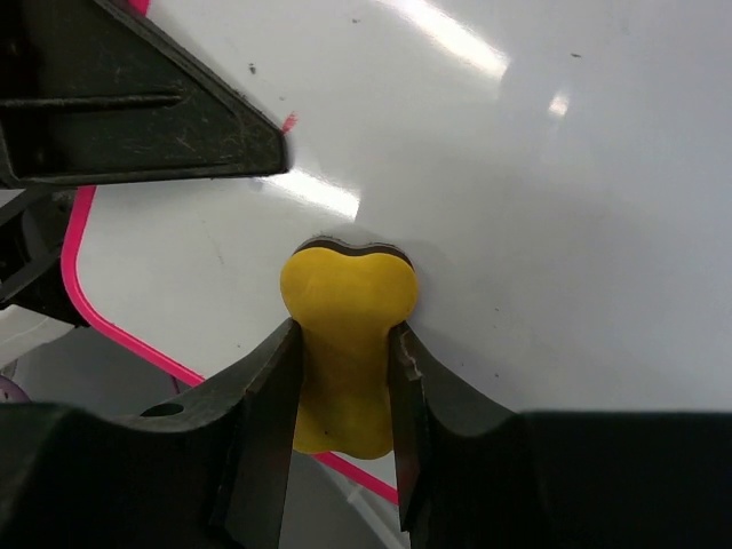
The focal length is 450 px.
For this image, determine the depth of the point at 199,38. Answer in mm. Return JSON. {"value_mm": 135}
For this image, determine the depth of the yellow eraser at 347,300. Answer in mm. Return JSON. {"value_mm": 126}
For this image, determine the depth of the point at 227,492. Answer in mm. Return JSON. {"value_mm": 69}
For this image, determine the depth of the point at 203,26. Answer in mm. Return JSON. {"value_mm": 134}
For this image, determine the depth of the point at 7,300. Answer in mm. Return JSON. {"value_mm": 249}
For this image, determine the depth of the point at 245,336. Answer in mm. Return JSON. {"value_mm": 166}
